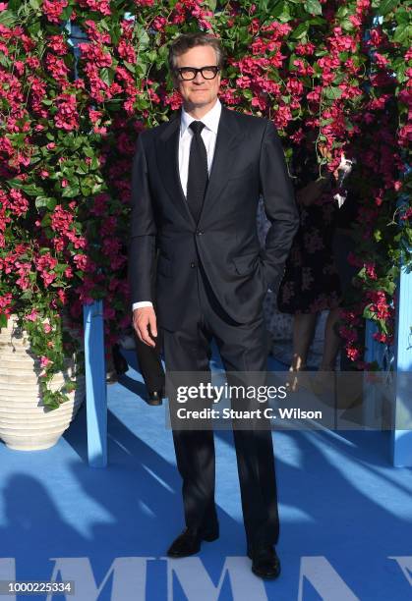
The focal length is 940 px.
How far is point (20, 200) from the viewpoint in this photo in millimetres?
4691

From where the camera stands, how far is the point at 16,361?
5.01 meters

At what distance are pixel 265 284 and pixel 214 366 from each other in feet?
11.0

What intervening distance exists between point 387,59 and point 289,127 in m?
0.59

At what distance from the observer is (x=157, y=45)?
439 cm

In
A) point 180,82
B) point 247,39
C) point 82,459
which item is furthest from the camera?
point 82,459

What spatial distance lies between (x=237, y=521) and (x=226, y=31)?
225 centimetres

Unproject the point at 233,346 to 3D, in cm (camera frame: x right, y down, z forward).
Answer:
(11, 18, 370)

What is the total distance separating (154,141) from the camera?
375 cm

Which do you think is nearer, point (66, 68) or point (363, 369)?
point (66, 68)

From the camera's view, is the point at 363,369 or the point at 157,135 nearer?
the point at 157,135

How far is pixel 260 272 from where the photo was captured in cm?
371

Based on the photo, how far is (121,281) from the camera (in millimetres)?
4797

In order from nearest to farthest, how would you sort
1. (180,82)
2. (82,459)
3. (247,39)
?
(180,82) < (247,39) < (82,459)

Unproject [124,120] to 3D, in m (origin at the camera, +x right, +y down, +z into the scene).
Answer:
(-0.40, -0.88, 4.57)

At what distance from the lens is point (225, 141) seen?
11.9ft

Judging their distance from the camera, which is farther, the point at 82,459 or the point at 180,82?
the point at 82,459

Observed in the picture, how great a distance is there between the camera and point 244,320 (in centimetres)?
367

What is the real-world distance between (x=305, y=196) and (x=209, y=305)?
1.96 m

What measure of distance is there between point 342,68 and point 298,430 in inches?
85.2

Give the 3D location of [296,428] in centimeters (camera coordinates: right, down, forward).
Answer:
(54, 76, 554)

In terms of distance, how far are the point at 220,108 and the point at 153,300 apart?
31.9 inches

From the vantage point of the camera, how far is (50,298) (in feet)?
16.1
